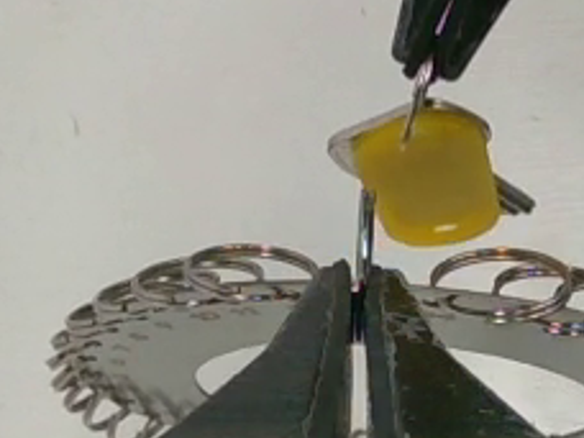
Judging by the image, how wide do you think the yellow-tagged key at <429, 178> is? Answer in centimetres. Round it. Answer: 2 centimeters.
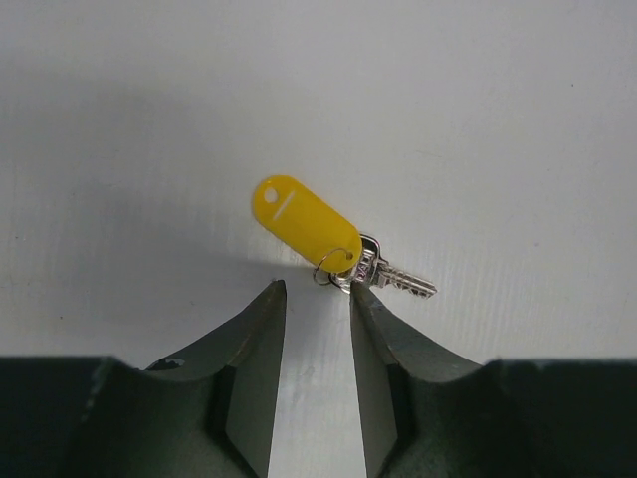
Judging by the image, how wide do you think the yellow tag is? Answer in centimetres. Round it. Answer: 2 centimeters.
